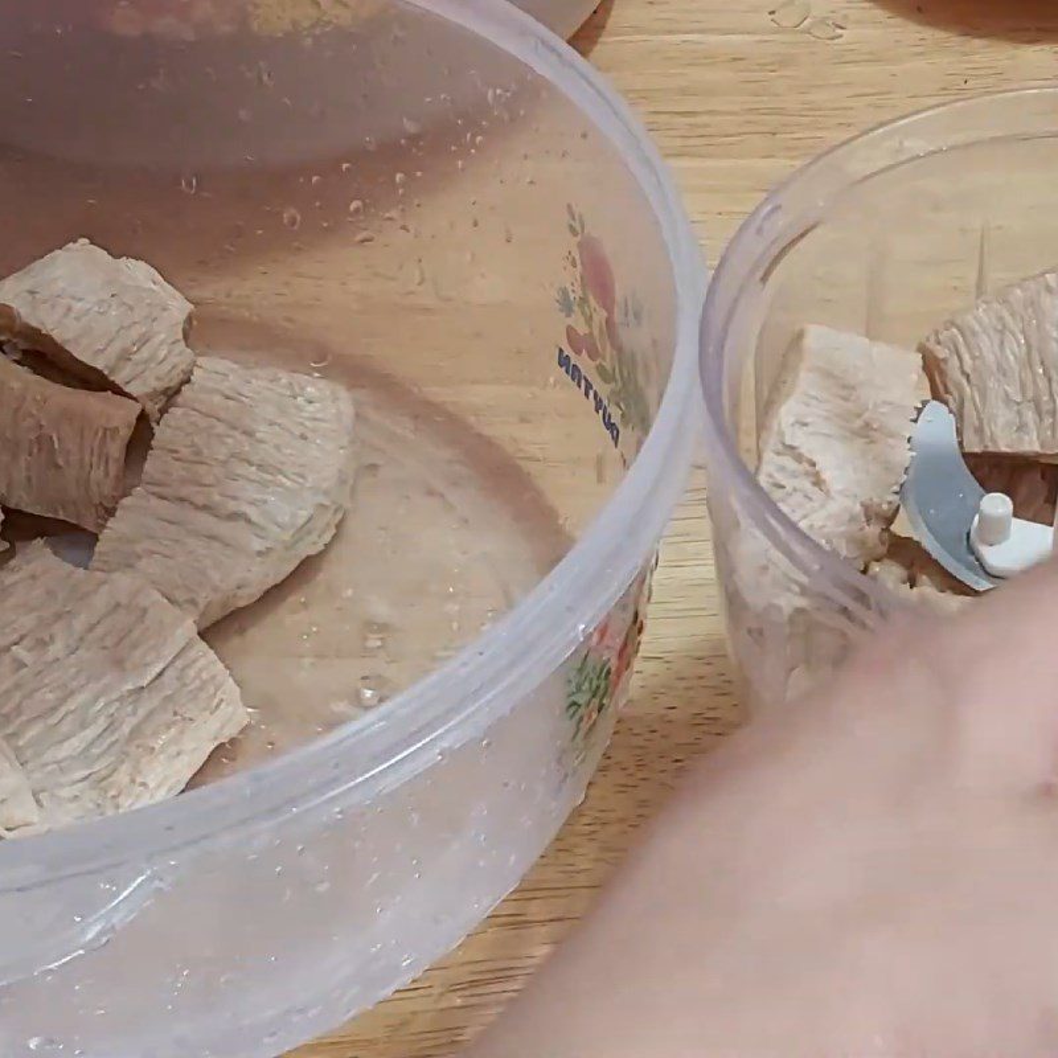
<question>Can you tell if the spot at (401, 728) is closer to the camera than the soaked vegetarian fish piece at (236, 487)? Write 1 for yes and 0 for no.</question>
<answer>1</answer>
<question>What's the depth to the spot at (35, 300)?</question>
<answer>Roughly 48.8 cm.</answer>
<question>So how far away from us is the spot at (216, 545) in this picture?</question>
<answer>Roughly 46.3 cm.</answer>
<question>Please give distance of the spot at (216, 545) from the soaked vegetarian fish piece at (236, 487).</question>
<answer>Roughly 1.7 cm.</answer>
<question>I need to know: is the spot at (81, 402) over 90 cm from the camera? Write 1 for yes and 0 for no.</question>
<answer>0</answer>
